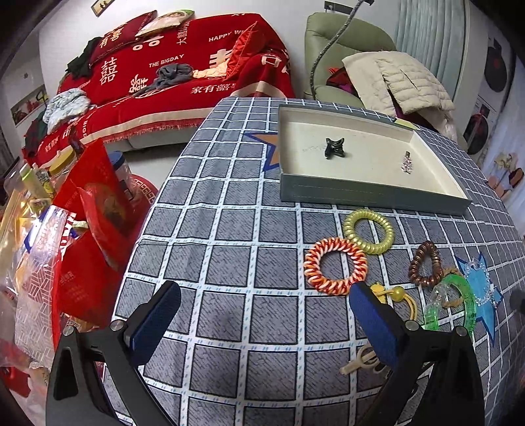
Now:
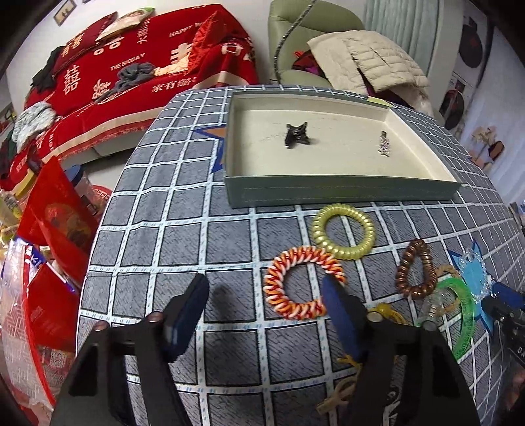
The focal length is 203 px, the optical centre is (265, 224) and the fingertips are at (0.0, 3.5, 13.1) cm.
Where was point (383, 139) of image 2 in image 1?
[406, 158]
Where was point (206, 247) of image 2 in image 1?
[259, 228]
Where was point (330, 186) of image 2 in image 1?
[361, 191]
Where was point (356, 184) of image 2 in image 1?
[381, 193]
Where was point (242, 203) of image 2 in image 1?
[291, 197]
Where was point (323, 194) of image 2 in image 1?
[355, 197]
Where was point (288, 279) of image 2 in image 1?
[325, 259]
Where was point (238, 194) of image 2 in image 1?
[288, 189]
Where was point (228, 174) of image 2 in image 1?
[283, 171]
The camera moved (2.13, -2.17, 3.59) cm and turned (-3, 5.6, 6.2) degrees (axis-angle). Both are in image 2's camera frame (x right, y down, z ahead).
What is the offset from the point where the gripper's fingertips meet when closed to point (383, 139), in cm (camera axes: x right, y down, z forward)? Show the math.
In image 1: (406, 158)
Lens distortion: too large to triangulate
Depth by eye ≈ 24.2 cm
Right of the camera ≈ 17.3 cm
Down from the camera ≈ -12.5 cm
Offset = (right, down, depth) - fingertips = (17.3, -12.5, 24.2) - (0.0, 3.5, 13.1) = (17.3, -16.0, 11.1) cm
Would closing now pinch that exact spot? no
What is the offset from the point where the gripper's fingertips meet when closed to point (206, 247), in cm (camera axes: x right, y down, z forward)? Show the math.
In image 1: (259, 228)
Lens distortion: small
With the camera's turn undone = (259, 228) rotated by (3, -5.6, -6.2) degrees = (239, 219)
Shift in x = 239 - 206 = 33 px
Pixels from centre = 239 - 265 = -26 px
Depth = (focal length * move right - pixels from centre * move ahead) / shift = (203 * 2.13 - (-26) * 3.59) / 33 = (432.39 - (-93.34)) / 33 = 525.73 / 33 = 15.9 cm
Right of the camera = (x - centre x) * depth / focal length = (206 - 265) * 15.9 / 203 = -4.6 cm
Down from the camera = (y - centre y) * depth / focal length = (247 - 224) * 15.9 / 203 = 1.8 cm
Offset = (right, down, depth) - fingertips = (-4.6, 1.8, 15.9) - (0.0, 3.5, 13.1) = (-4.6, -1.7, 2.8) cm
Would closing now pinch that exact spot? no
